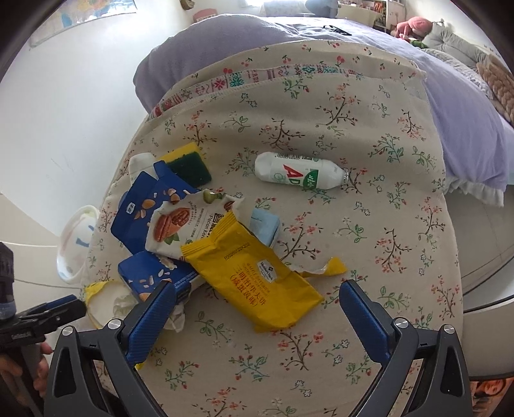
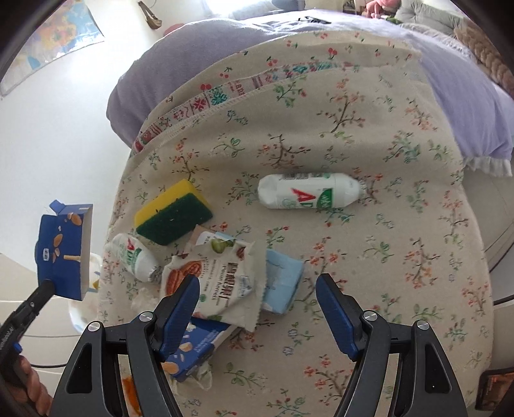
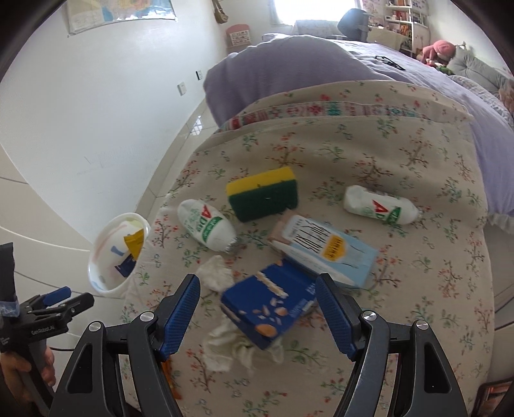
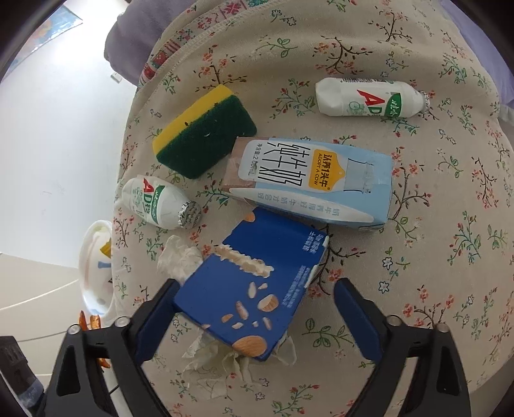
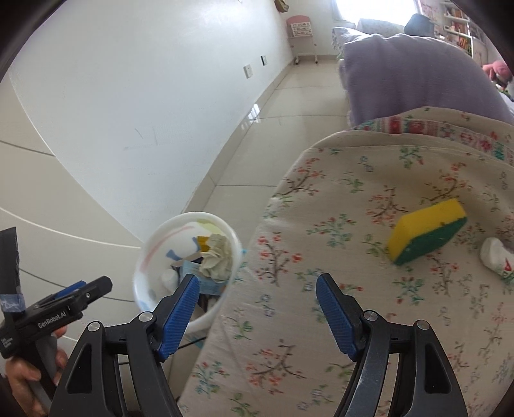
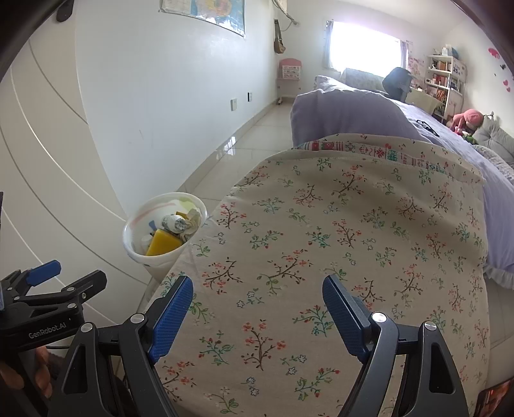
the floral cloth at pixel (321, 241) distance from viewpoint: 29.9 centimetres.
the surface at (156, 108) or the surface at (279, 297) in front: The surface at (279, 297).
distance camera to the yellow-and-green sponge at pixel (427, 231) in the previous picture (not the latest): 12.5 centimetres.
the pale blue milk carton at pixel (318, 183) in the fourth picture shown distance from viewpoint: 12.3 centimetres.
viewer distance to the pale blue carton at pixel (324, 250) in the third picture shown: 20.2 centimetres.
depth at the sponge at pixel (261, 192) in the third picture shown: 23.6 centimetres.
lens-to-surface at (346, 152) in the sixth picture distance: 31.6 centimetres.
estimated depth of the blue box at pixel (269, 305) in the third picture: 15.7 centimetres.
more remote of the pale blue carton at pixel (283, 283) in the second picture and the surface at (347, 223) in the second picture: The surface at (347, 223) in the second picture.
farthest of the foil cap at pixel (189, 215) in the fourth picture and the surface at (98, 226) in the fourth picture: The surface at (98, 226) in the fourth picture.
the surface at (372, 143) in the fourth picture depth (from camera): 14.6 centimetres.
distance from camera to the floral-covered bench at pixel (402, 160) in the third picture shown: 20.9 centimetres.
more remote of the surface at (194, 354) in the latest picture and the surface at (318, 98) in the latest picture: The surface at (318, 98) in the latest picture.
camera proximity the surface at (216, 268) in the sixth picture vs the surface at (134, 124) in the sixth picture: The surface at (216, 268) in the sixth picture.
